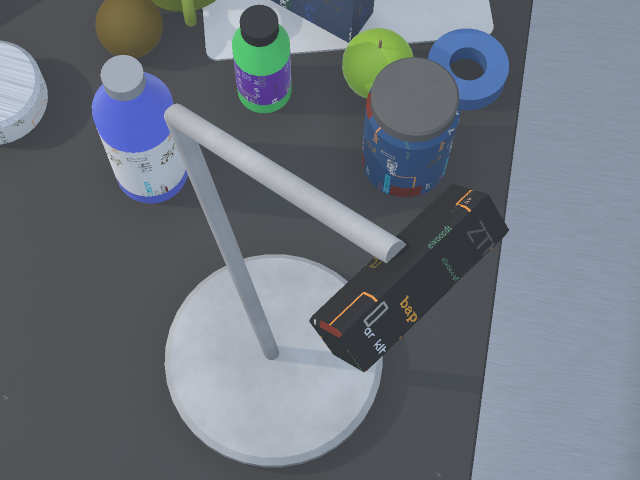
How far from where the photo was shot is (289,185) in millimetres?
530

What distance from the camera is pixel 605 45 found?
1777 millimetres

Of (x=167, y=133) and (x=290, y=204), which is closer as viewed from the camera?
(x=167, y=133)

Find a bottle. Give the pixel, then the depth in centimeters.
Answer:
(262, 60), 90.8 centimeters

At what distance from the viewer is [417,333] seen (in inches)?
36.05

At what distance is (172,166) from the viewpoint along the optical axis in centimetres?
91.2

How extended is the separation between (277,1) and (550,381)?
30.93 inches

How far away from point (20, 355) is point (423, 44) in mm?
431

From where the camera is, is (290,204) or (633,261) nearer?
(290,204)

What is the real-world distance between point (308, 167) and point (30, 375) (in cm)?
28.1

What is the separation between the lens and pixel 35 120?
0.97 metres

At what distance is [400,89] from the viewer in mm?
861

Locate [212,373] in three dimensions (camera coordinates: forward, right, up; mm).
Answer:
(885, -82, -102)

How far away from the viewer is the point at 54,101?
38.87 inches

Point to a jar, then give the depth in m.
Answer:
[409,126], 0.850 m

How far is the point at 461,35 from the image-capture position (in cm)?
99.1

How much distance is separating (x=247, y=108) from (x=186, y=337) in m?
0.21

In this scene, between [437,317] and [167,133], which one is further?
[437,317]

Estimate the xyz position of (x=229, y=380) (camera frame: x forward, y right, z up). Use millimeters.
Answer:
(883, -69, -108)
